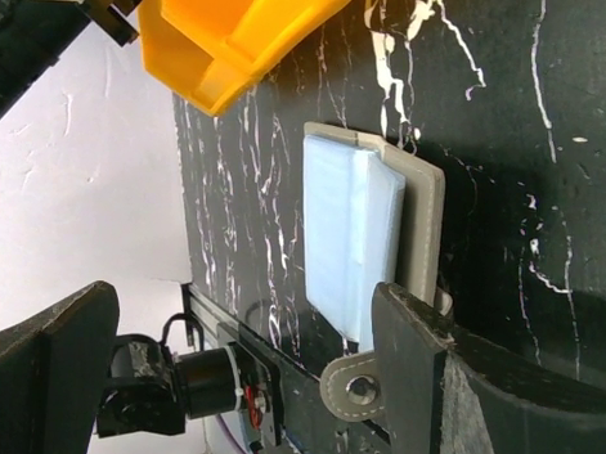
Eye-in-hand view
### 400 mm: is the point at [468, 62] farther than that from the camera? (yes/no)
no

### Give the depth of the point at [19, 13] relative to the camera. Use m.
0.299 m

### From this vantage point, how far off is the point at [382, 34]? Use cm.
24.5 cm

